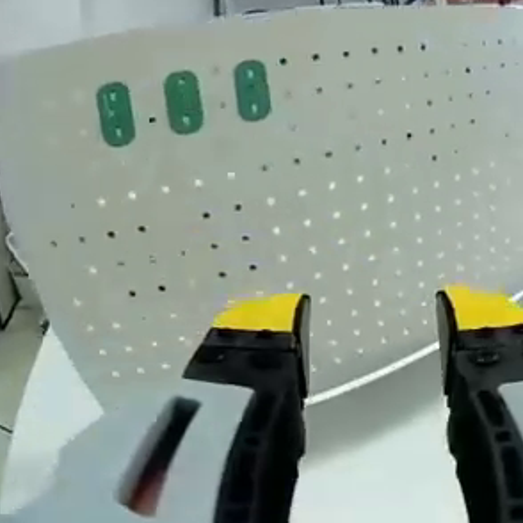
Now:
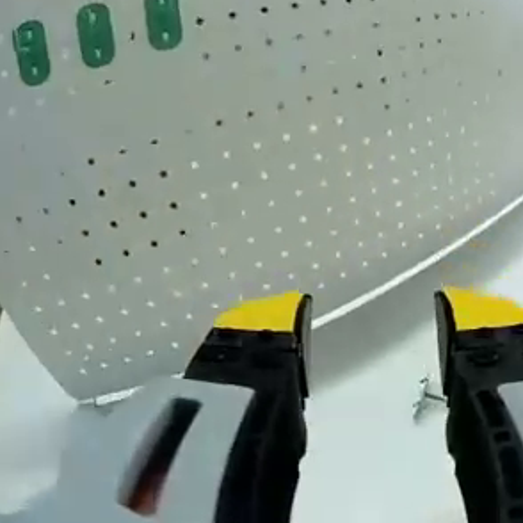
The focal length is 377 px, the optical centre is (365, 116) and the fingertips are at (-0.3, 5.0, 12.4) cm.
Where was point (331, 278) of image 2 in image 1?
[369, 326]
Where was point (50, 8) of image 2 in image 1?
[136, 71]
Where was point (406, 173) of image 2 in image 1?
[450, 224]
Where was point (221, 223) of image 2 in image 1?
[273, 270]
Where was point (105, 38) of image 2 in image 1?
[194, 106]
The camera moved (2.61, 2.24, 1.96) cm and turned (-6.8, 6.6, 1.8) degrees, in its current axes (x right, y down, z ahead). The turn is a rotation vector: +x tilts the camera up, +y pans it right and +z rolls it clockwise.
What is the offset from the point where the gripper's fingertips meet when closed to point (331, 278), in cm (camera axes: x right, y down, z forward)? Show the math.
In image 1: (369, 326)
Lens distortion: too large to triangulate
Depth by eye ≈ 34.5 cm
Right of the camera ≈ -3.3 cm
Down from the camera ≈ 15.9 cm
From the fingertips = (right, down, depth) − fingertips = (-3.3, 15.9, 34.5) − (-0.3, 5.0, 12.4) = (-3.0, 10.9, 22.1) cm
If I closed now, would that point be between the fingertips? no
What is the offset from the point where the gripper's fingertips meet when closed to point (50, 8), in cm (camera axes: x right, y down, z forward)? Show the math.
In image 1: (136, 71)
Lens distortion: too large to triangulate
Depth by eye ≈ 18.1 cm
Right of the camera ≈ -21.5 cm
Down from the camera ≈ -7.4 cm
From the fingertips = (right, down, depth) − fingertips = (-21.5, -7.4, 18.1) − (-0.3, 5.0, 12.4) = (-21.2, -12.4, 5.7) cm
If I closed now, would that point be between the fingertips? no
